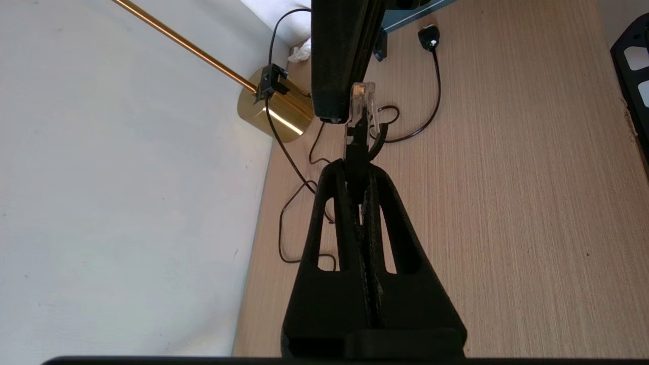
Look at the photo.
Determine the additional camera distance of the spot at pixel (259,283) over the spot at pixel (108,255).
5.5 inches

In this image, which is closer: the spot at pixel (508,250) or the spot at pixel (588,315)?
The spot at pixel (588,315)

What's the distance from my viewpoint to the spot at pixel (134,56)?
20.6 inches

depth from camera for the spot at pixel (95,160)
18.0 inches

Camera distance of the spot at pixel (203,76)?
24.2 inches

